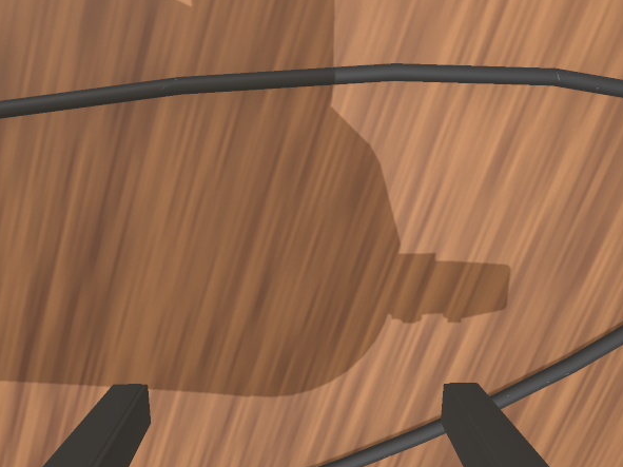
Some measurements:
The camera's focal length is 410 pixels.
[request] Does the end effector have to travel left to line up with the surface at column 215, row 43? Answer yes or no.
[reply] Yes.
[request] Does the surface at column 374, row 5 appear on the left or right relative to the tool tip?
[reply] From what I can see, right.
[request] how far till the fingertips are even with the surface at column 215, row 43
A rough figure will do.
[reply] The surface at column 215, row 43: 5 centimeters.
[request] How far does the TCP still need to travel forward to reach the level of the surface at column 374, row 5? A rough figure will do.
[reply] The surface at column 374, row 5 is 5 centimeters ahead.
